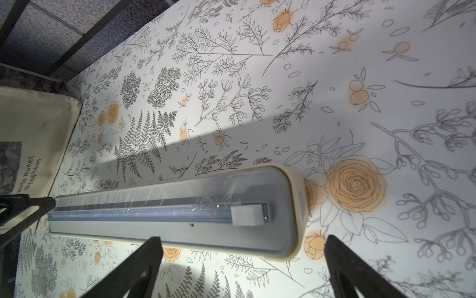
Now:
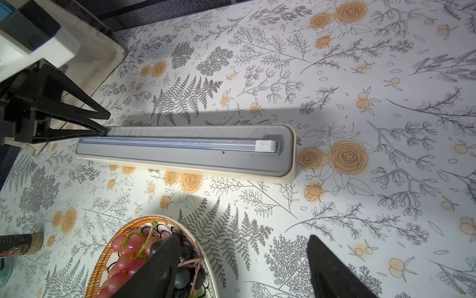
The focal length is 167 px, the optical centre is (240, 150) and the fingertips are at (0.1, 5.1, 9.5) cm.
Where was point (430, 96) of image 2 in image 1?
[468, 57]
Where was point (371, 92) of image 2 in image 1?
[367, 76]
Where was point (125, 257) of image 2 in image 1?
out of view
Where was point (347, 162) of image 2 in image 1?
[355, 193]
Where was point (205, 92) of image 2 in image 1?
[161, 129]
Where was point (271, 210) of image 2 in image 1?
[266, 277]
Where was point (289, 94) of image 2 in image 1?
[255, 108]
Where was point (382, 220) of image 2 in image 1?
[431, 281]
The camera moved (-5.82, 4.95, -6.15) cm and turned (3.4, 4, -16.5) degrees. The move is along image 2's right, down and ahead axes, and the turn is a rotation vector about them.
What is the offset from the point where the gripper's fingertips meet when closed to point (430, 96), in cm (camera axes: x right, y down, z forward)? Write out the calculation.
In image 1: (468, 57)
Lens distortion: small
Corrected for the turn = (468, 57) rotated by (-3.4, -4, 16.5) degrees = (447, 136)
Disparity in y = 136 - 96 = 40 px
Pixels from centre = 136 - 150 = -14 px
Depth = (focal length * move down - pixels from centre * move ahead) / disparity = (167 * 4.95 - (-14) * (-6.15)) / 40 = (826.65 - 86.1) / 40 = 740.55 / 40 = 18.5 cm
Right of the camera ~ 21.2 cm
Down from the camera ~ -5.6 cm
Offset = (right, down, depth) - fingertips = (21.2, -5.6, 18.5) - (0.1, 5.1, 9.5) = (21.1, -10.7, 9.0) cm
Would closing now pinch that exact spot? no
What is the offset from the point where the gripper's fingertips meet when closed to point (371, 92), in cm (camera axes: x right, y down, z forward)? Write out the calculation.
In image 1: (367, 76)
Lens distortion: small
Corrected for the turn = (367, 76) rotated by (-3.4, -4, 16.5) degrees = (361, 125)
Disparity in y = 125 - 92 = 33 px
Pixels from centre = 125 - 150 = -25 px
Depth = (focal length * move down - pixels from centre * move ahead) / disparity = (167 * 4.95 - (-25) * (-6.15)) / 33 = (826.65 - 153.75) / 33 = 672.9 / 33 = 20.4 cm
Right of the camera ~ 16.0 cm
Down from the camera ~ -6.6 cm
Offset = (right, down, depth) - fingertips = (16.0, -6.6, 20.4) - (0.1, 5.1, 9.5) = (15.9, -11.7, 10.9) cm
Would closing now pinch that exact spot? no
